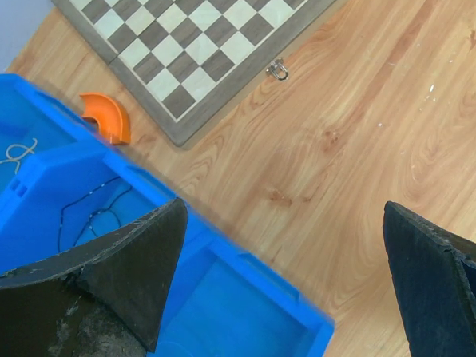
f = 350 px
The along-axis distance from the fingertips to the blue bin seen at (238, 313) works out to 3.2 cm.
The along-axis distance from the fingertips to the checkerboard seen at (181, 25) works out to 31.3 cm.
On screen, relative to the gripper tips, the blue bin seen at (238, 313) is lower.
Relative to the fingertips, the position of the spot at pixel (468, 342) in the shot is lower.
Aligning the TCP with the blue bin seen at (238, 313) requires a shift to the left.
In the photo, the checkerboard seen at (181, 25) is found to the left of the gripper.
